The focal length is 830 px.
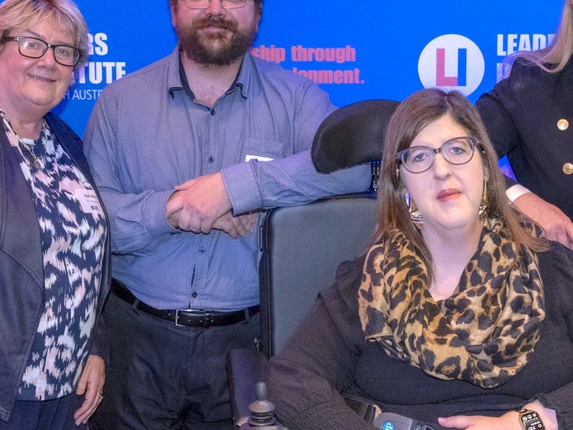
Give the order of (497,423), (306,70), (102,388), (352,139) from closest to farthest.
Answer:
(497,423)
(352,139)
(102,388)
(306,70)

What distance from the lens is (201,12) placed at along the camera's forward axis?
2.72 meters

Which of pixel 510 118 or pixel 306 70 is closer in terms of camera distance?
pixel 510 118

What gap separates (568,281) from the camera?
6.75 feet

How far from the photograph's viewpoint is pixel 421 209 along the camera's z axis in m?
2.09

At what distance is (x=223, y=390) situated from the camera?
2741 mm

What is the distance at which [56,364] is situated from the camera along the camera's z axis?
232 centimetres

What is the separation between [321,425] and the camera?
78.0 inches

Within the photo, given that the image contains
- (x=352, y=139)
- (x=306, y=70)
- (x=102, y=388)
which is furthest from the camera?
(x=306, y=70)

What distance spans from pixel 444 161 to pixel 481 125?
170 millimetres

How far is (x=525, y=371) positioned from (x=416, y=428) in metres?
0.30

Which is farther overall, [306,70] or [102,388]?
[306,70]

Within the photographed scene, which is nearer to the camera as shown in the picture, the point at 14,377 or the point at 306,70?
the point at 14,377

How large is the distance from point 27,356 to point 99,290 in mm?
343

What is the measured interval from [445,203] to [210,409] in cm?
118

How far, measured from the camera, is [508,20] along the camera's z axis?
319 cm

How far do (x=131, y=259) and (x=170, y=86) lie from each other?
1.93ft

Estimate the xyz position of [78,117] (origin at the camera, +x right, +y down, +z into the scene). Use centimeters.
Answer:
(-83, -39, 337)

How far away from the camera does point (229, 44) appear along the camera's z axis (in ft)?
8.90

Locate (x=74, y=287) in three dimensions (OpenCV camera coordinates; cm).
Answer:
(-58, 20, 234)

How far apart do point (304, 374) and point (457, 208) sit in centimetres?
56

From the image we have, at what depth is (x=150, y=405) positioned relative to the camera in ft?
9.03

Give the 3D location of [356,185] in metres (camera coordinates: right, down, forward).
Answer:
(0.21, -0.09, 2.51)
